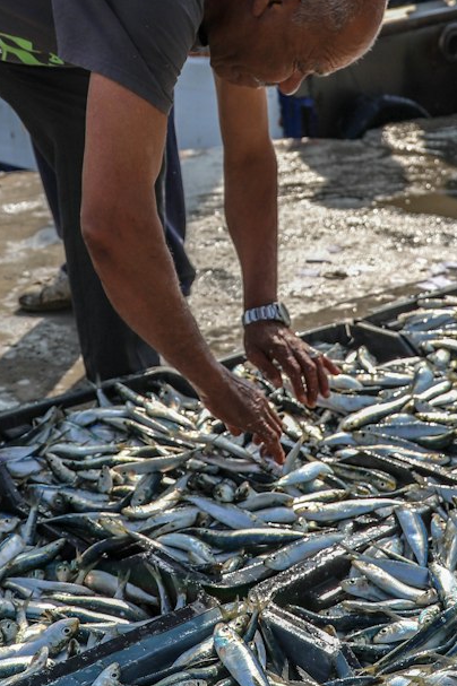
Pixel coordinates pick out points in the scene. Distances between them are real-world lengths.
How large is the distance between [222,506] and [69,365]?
1.83 m

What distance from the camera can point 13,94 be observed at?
3.54 meters

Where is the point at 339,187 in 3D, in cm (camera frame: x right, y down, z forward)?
(70, -98, 743)

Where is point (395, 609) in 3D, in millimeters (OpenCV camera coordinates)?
(351, 552, 2616)

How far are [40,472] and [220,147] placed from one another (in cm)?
570

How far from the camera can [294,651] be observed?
2445 mm

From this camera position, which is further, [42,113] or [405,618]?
[42,113]

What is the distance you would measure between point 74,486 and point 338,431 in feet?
2.56

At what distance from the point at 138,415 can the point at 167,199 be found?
1133 millimetres

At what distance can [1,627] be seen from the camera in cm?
267

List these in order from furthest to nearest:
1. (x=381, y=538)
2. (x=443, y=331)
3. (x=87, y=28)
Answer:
(x=443, y=331)
(x=381, y=538)
(x=87, y=28)

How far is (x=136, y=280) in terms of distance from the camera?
2498 millimetres

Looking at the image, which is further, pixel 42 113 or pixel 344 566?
pixel 42 113

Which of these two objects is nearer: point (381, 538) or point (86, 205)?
point (86, 205)

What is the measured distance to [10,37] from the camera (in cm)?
291

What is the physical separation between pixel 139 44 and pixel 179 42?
10 cm

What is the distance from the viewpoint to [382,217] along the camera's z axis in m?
6.81

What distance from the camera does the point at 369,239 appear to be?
21.1 feet

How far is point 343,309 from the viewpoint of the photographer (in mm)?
5399

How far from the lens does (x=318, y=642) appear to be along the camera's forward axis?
242 centimetres

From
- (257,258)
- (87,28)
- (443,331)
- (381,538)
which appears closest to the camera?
(87,28)

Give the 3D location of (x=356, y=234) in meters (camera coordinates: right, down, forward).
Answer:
(0.71, -0.60, 6.50)

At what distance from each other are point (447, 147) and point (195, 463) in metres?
5.76
